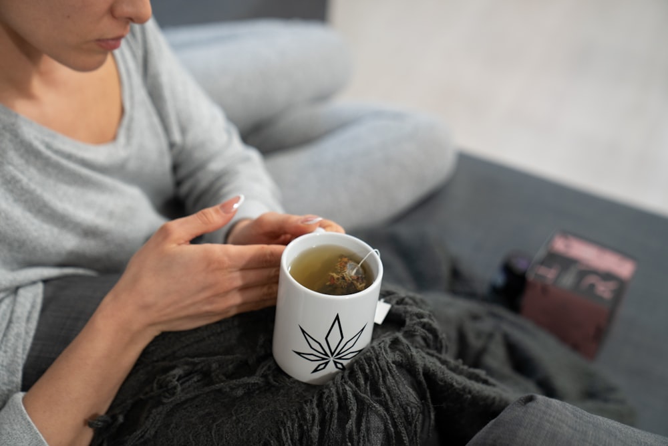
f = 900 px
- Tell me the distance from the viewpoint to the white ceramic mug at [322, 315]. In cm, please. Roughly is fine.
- ~69 centimetres
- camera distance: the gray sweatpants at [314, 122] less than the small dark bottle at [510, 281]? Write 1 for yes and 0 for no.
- 0
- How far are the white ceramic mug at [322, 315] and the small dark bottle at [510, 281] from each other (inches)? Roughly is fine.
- ~16 inches
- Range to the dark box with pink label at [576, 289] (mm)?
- ~1008 millimetres
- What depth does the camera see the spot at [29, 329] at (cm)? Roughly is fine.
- ~78 centimetres
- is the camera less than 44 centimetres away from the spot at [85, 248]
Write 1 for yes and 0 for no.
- 0
